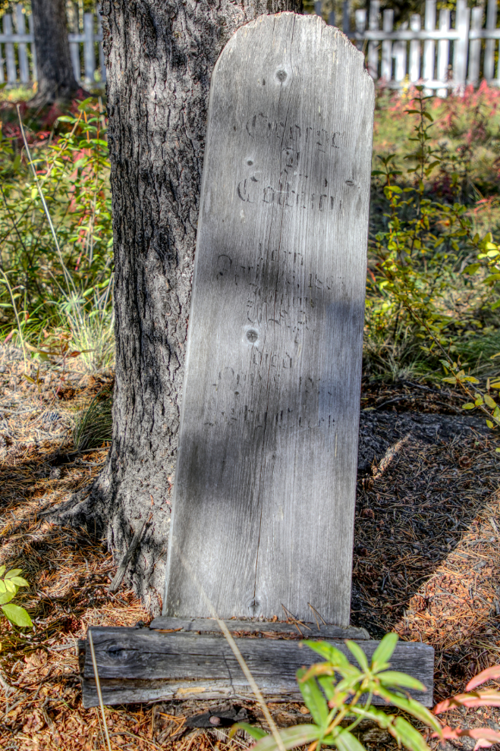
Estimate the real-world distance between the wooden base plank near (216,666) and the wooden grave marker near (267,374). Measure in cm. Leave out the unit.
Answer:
46.5
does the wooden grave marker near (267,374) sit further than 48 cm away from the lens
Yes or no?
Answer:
Yes.
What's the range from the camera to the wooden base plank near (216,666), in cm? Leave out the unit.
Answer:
105.8
